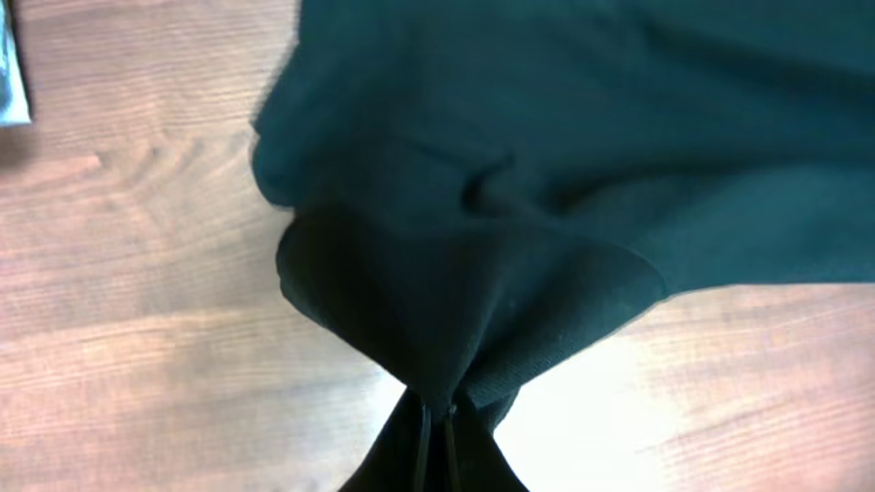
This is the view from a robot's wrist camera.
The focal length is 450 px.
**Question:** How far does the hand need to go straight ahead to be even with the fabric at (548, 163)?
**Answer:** 23.3cm

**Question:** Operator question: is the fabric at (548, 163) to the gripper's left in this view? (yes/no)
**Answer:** no

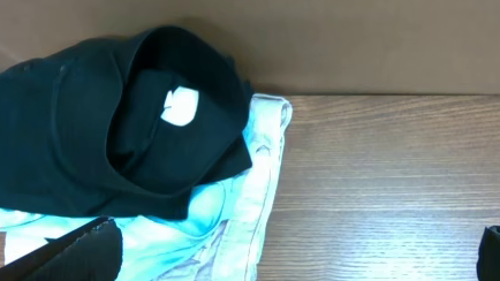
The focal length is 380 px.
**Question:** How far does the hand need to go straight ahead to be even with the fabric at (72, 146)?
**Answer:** 15.9cm

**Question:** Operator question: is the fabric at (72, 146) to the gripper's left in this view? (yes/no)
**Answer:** yes

